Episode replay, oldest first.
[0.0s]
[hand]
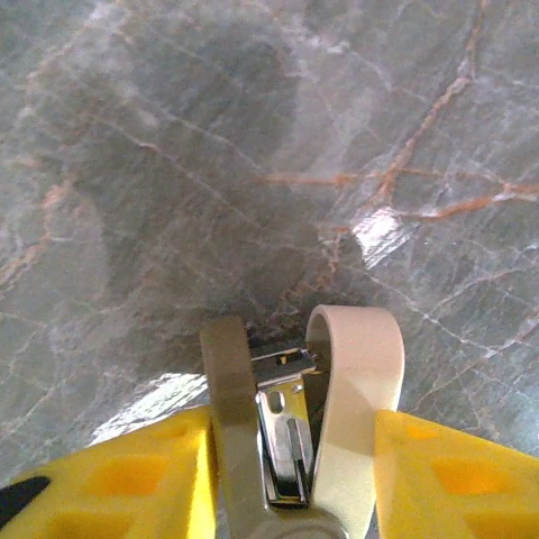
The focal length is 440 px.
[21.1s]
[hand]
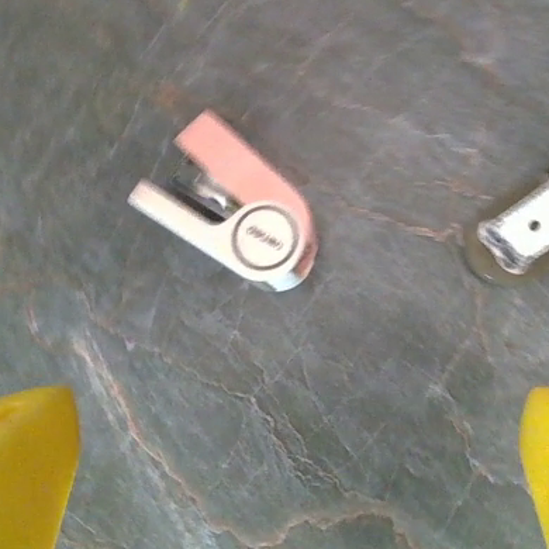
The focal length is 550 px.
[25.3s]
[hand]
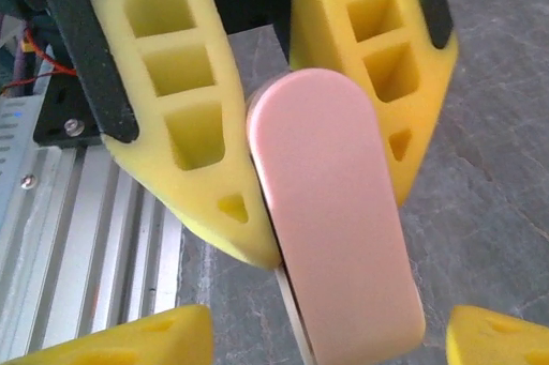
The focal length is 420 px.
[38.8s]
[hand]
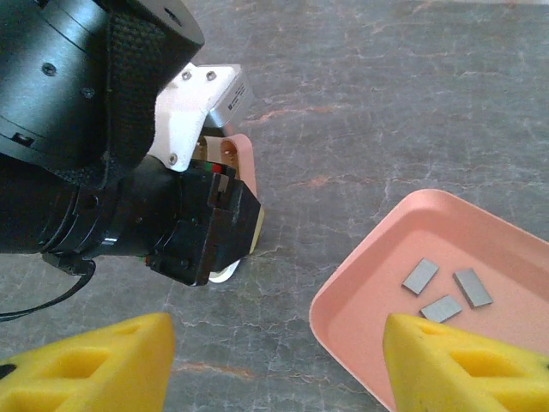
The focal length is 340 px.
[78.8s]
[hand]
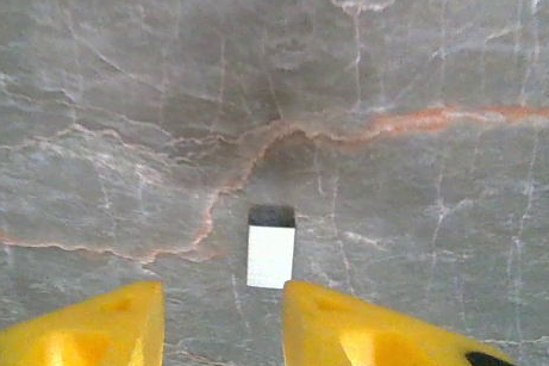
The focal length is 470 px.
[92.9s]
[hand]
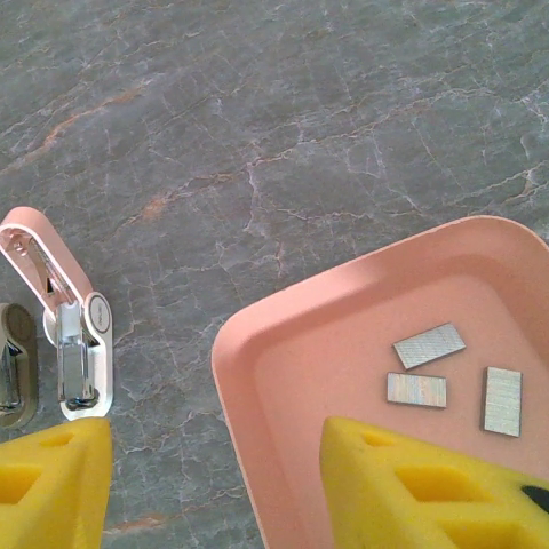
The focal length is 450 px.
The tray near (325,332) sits 13 cm from the gripper's fingertips.
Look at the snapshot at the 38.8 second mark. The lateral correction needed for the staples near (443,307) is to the right.
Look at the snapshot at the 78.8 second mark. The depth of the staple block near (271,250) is 12 cm.
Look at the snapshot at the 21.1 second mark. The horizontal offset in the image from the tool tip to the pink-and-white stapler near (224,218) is 3 cm to the left.
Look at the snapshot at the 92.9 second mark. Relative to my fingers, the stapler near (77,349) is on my left.
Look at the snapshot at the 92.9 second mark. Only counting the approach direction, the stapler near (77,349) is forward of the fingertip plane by 12 cm.
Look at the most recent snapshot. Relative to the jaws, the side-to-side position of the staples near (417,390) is 8 cm to the right.
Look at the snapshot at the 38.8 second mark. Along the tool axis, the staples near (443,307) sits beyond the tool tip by 10 cm.
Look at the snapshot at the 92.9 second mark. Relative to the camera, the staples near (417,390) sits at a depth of 19 cm.
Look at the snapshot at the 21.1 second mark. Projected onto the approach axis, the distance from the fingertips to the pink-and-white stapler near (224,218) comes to 10 cm.
